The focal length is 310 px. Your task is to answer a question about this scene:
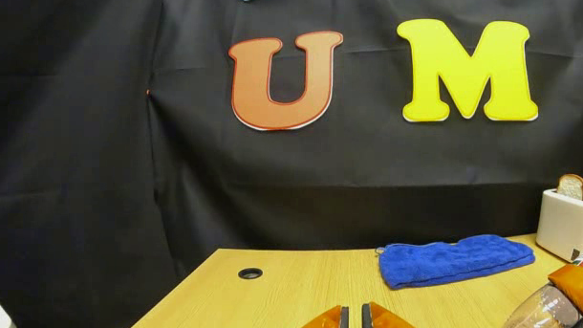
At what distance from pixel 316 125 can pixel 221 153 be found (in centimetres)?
25.8

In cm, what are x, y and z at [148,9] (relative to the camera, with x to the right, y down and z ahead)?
(-49.6, -56.4, 79.8)

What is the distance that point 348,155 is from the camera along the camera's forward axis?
69.1 cm

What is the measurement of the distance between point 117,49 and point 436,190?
95.3 centimetres

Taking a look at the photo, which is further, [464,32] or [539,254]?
[464,32]

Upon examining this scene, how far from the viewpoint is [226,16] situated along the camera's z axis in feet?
2.707

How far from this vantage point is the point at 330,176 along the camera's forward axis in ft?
2.293

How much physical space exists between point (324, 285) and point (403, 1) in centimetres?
79.2

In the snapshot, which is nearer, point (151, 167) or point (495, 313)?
point (495, 313)

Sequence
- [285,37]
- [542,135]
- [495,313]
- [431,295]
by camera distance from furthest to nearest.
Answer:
[285,37], [542,135], [431,295], [495,313]

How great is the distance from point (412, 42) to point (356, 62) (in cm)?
15.0

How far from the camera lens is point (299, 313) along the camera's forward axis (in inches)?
17.60

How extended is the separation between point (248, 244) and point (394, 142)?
0.485 metres

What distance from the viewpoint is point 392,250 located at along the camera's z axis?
2.017 feet

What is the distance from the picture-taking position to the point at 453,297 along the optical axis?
424 millimetres

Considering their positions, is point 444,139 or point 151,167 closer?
point 444,139

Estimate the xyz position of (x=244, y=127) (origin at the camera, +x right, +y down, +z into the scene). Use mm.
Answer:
(-123, -104, 769)

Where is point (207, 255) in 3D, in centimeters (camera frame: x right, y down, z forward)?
(-25.1, 29.1, 82.4)

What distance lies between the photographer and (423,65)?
64.3 cm

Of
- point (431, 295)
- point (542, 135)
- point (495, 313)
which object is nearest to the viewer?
point (495, 313)

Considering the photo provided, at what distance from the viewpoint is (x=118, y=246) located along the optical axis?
693 mm

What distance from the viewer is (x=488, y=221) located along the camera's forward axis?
619 millimetres

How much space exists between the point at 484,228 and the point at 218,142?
2.354 feet
